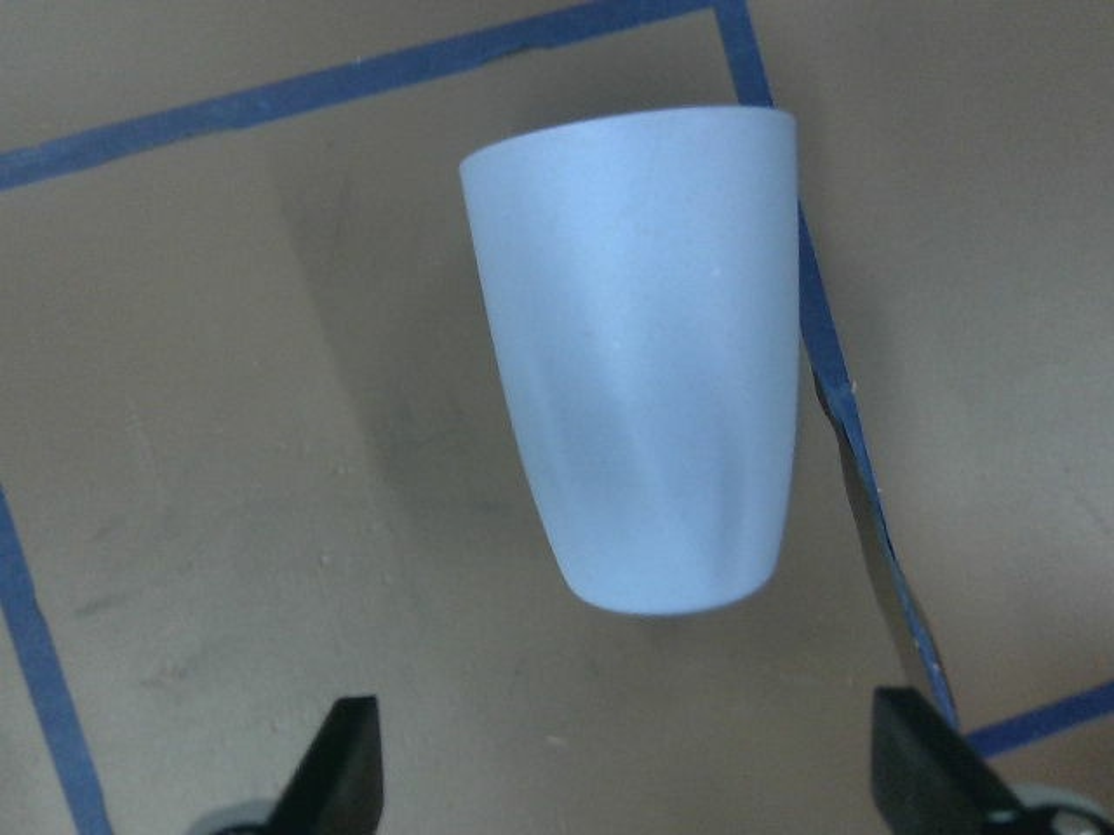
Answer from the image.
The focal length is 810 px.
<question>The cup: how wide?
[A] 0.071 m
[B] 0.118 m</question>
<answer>[A]</answer>
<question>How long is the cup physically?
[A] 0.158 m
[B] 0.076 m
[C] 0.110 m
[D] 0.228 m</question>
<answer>[C]</answer>
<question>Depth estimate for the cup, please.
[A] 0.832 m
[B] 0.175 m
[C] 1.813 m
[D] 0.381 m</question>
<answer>[B]</answer>
